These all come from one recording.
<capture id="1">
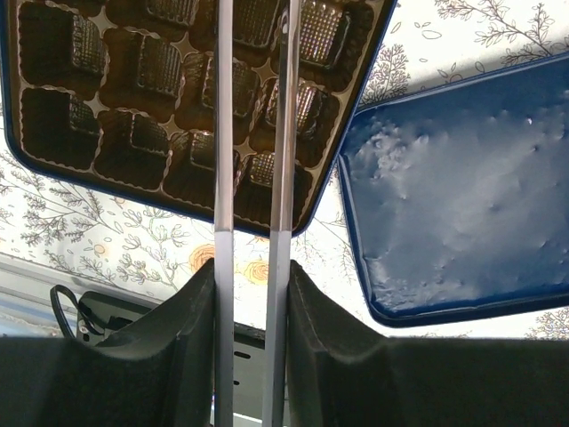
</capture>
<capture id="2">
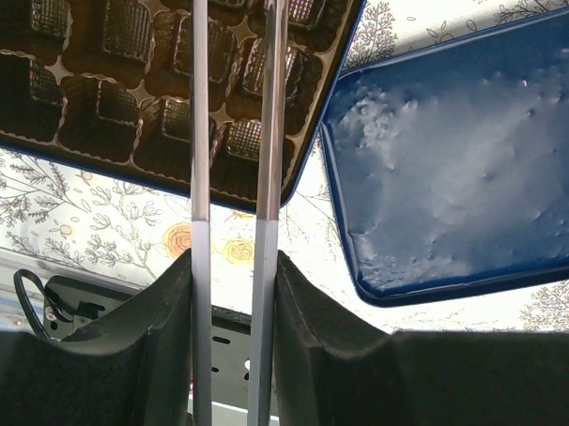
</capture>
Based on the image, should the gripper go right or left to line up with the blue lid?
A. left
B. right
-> B
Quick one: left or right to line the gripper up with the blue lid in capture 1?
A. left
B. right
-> B
